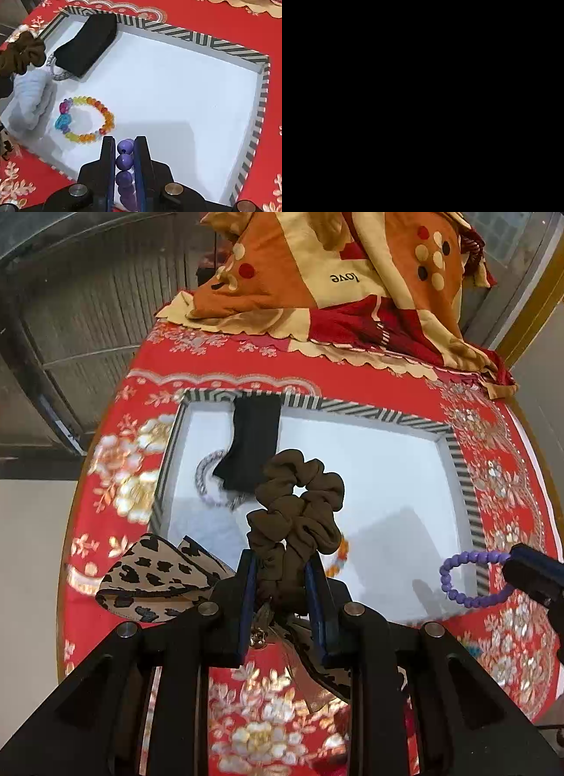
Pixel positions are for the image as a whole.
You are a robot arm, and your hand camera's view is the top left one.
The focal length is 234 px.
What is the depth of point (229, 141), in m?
0.238
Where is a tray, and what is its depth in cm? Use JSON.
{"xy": [261, 96], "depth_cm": 23.3}
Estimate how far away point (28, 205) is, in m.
0.240
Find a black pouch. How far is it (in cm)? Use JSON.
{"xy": [88, 47], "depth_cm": 32.3}
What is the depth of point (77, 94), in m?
0.313
